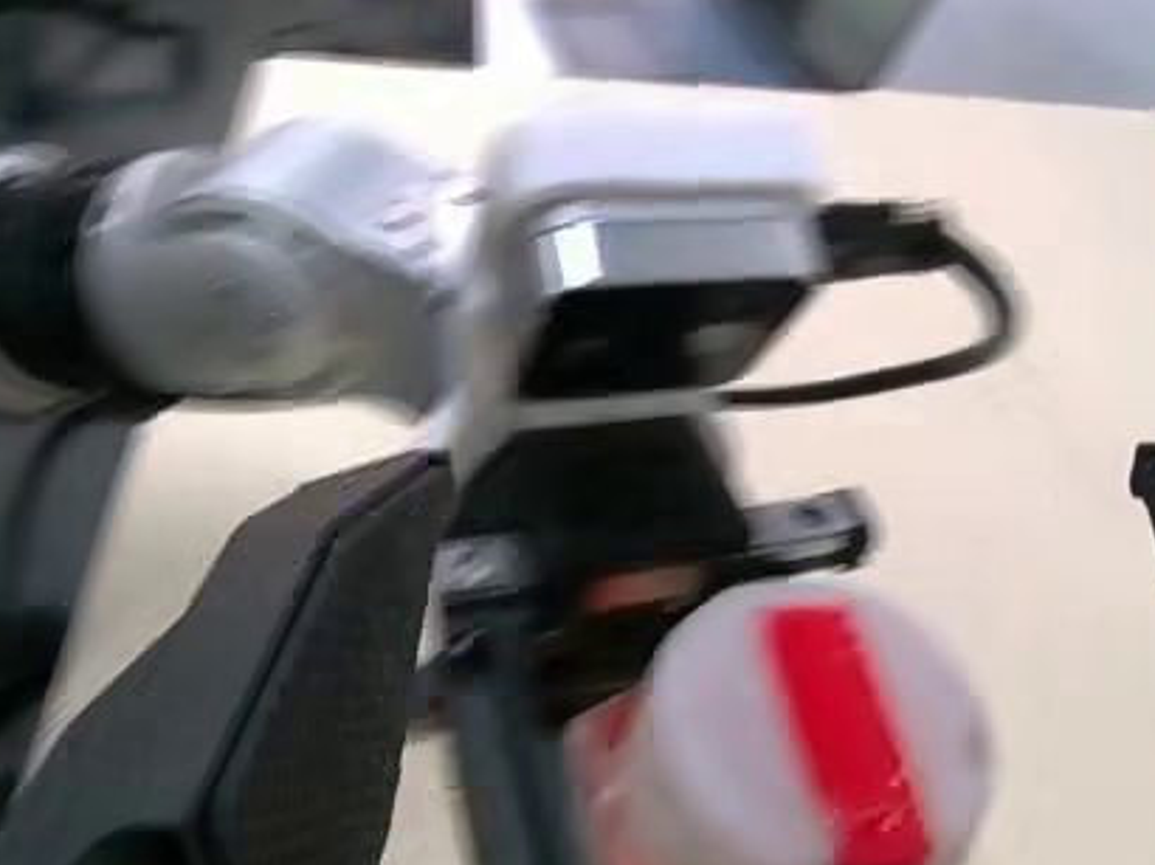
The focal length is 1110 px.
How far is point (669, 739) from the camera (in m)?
0.112
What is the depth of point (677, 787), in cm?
11.0
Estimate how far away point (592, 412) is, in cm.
19.0
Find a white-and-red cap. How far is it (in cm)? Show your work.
Location: (807, 767)
Edge pixels: (640, 712), (969, 839)
Span in the image = sqrt((969 - 640)**2 + (839 - 712)**2) = 353 px
Actual span ~ 3.7 cm
Depth = focal length * actual span / span in the image = 1110 * 3.7 / 353 = 11.6 cm
